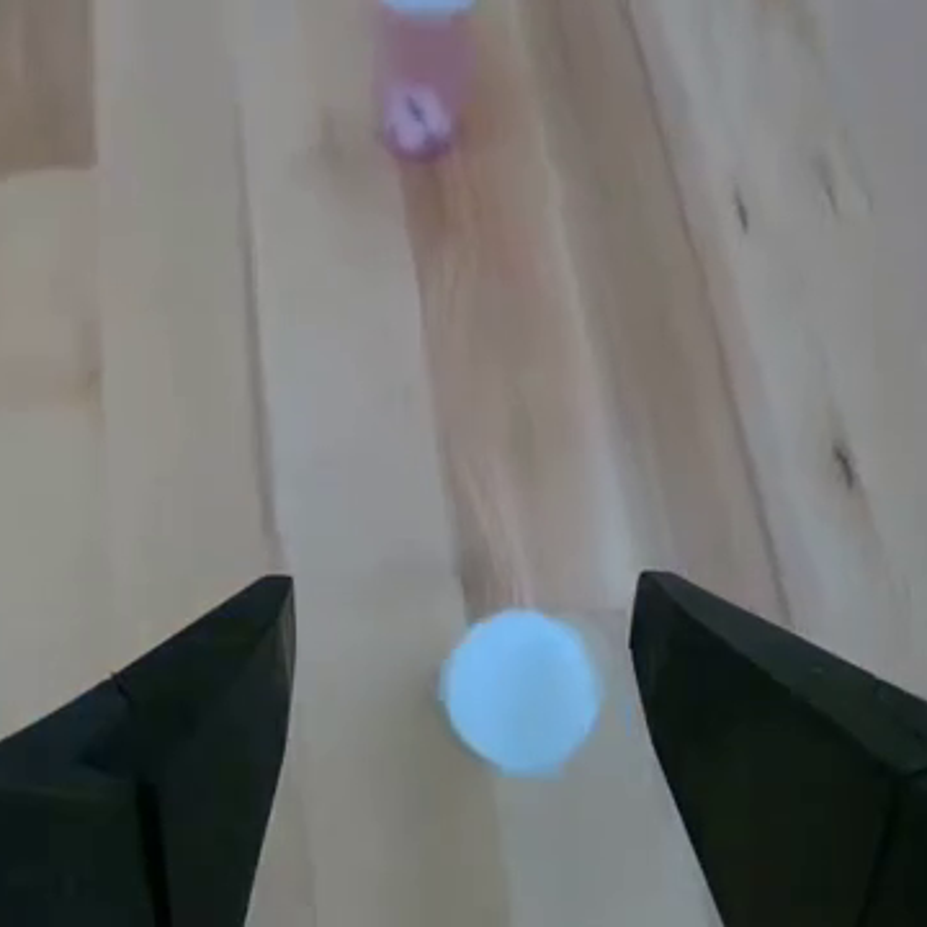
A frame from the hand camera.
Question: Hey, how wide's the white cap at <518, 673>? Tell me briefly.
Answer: Somewhere near 2.5 cm.

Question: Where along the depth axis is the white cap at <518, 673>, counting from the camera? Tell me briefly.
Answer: About 14.2 cm.

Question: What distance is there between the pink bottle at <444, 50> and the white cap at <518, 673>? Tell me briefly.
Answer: Around 15.1 cm.

